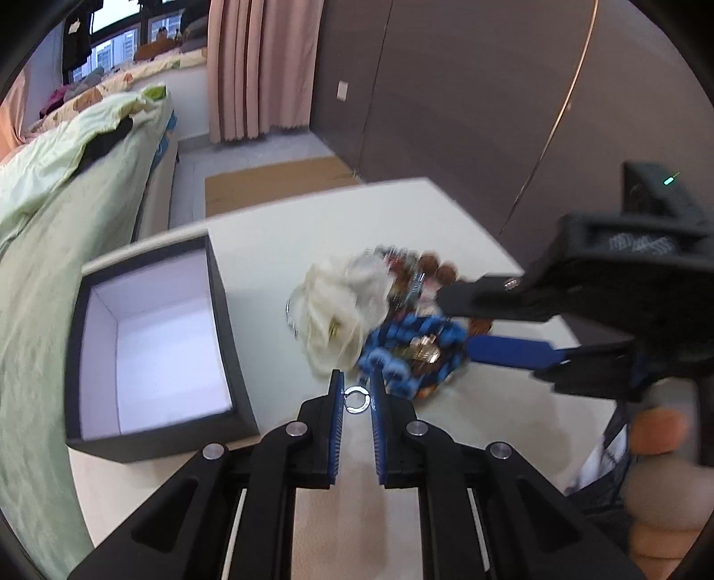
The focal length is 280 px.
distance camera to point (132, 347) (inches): 6.0
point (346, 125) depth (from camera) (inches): 44.5
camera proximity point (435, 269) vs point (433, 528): point (433, 528)
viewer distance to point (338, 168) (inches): 48.2
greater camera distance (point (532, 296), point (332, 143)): point (332, 143)
